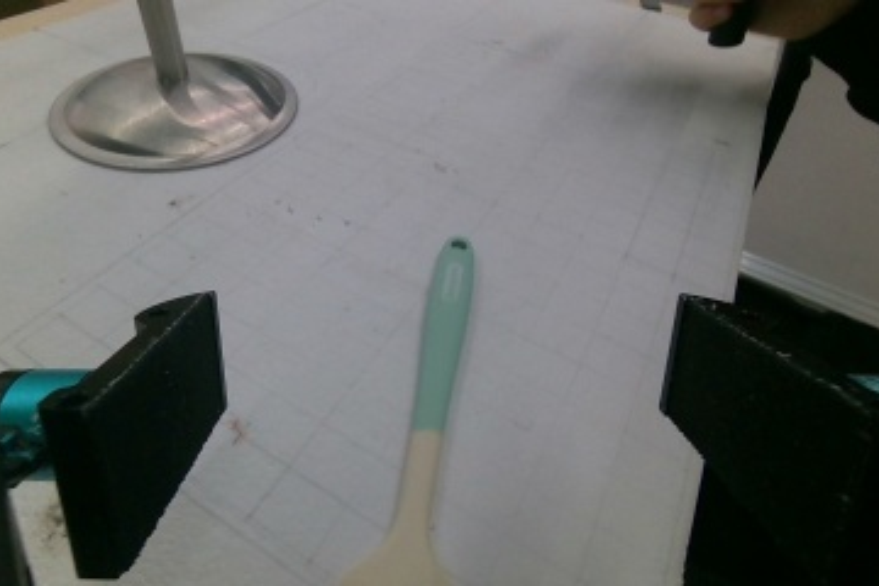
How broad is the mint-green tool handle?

About 1.7 cm.

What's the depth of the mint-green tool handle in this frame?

23.5 cm or so.

